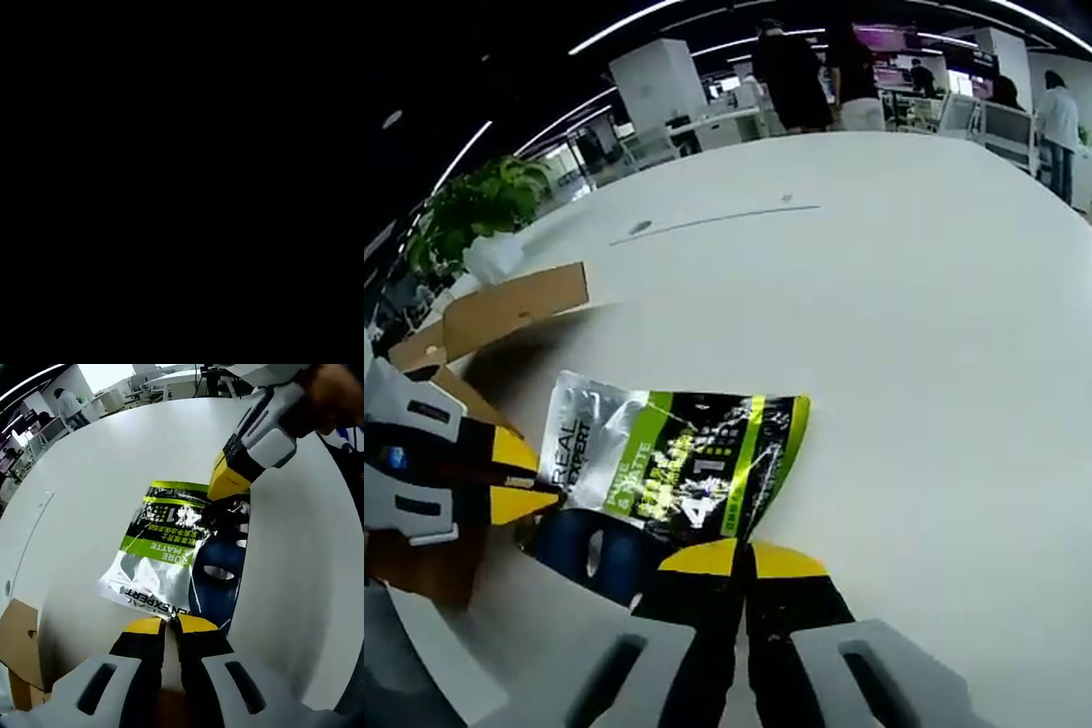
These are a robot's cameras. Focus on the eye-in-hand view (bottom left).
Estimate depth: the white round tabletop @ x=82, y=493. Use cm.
Roughly 22.1 cm.
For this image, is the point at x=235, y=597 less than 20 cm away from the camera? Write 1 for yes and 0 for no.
1
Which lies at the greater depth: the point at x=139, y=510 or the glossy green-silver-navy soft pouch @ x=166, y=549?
The point at x=139, y=510 is more distant.
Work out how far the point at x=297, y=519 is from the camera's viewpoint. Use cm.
13.7 cm, roughly.
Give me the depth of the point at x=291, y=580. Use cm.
Somewhere near 11.6 cm.
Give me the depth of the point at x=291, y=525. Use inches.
Close to 5.4 in.
